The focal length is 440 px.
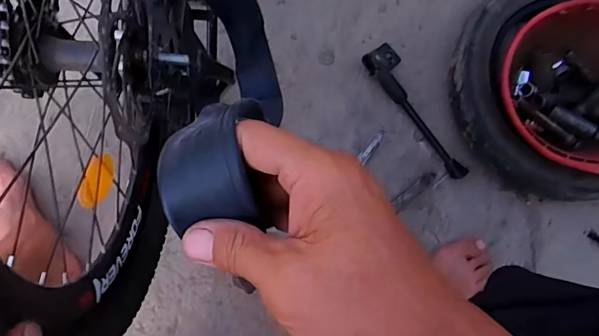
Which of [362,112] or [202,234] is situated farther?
[362,112]

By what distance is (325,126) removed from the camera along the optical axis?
0.73 m

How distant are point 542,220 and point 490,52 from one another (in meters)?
0.28

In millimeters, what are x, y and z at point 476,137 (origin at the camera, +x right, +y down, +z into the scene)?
(263, -45, 652)

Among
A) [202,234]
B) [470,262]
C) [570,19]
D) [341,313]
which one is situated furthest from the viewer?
[470,262]

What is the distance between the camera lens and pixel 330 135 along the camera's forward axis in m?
0.73

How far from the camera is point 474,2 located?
736mm

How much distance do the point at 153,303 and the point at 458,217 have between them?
1.616 ft

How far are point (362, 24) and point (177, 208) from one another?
2.035 ft

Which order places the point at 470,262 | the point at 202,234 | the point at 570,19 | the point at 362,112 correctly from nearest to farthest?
the point at 202,234, the point at 570,19, the point at 470,262, the point at 362,112

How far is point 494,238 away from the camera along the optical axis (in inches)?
26.98

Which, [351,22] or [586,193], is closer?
[586,193]

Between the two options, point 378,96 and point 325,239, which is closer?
point 325,239

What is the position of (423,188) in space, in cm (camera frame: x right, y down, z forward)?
(20.0, 3.2, 70.9)

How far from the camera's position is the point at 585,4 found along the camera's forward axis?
575mm

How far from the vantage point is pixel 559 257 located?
0.69 meters

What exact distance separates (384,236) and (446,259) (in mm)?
528

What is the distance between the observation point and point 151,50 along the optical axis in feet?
1.17

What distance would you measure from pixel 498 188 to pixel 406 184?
142 millimetres

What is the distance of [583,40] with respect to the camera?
626 mm

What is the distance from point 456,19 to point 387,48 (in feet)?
0.40

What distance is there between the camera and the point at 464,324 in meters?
0.17

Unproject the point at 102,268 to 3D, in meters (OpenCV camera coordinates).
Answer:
(-0.178, 0.091, 0.405)
